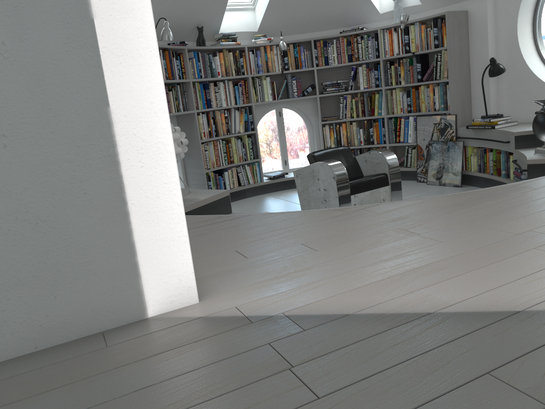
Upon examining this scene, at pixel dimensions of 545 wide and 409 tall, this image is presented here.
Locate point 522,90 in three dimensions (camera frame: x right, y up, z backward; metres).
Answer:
(2.83, 1.13, -5.35)

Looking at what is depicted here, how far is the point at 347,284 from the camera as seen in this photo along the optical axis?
149 centimetres

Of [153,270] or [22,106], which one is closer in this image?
[22,106]

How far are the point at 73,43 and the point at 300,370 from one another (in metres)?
1.01

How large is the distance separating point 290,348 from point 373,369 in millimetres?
219

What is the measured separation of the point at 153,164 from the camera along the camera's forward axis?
1.38 metres

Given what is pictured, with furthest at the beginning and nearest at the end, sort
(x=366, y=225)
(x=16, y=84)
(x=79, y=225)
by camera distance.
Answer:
1. (x=366, y=225)
2. (x=79, y=225)
3. (x=16, y=84)

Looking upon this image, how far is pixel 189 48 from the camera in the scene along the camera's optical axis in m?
5.80

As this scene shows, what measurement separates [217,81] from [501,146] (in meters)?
3.52

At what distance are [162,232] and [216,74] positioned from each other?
16.5 ft

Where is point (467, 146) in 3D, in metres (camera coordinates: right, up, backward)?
(2.34, 0.53, -5.67)

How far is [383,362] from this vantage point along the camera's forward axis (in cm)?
104

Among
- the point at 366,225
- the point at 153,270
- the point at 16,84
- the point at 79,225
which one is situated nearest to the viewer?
the point at 16,84

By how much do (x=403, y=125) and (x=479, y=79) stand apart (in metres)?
1.07

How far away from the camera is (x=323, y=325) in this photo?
1.25m

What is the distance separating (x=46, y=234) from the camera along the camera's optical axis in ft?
4.19

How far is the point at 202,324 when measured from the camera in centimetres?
134

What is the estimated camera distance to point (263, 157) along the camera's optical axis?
3326 cm

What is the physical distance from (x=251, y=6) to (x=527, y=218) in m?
5.42

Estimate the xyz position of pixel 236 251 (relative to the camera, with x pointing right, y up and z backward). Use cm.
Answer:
(-15, -25, -196)

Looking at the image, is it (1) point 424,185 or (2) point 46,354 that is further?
(1) point 424,185

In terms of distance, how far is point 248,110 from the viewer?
21.3 ft

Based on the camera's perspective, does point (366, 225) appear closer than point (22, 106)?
No
